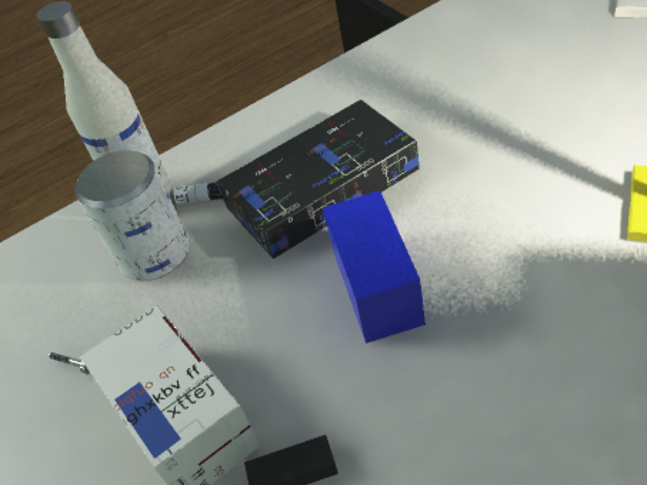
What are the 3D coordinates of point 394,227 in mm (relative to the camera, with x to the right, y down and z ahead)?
(61, -13, 635)

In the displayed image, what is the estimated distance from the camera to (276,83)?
2.521 meters

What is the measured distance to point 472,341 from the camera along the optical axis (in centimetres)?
62.0

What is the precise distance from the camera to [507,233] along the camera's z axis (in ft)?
2.271

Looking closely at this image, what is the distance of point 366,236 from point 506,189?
0.590ft

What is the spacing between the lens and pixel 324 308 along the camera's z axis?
0.670 m

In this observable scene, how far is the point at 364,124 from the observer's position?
30.32 inches

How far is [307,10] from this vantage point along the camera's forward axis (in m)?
2.796

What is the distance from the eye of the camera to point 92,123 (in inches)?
27.13

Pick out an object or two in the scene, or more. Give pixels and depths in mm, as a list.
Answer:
- bottle [96, 93]: 677 mm
- battery [197, 193]: 780 mm
- box [172, 404]: 551 mm

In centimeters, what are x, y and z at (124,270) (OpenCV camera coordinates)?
(-19.1, 2.7, 72.2)

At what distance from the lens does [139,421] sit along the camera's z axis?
0.546 meters

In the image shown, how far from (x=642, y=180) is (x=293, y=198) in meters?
0.328
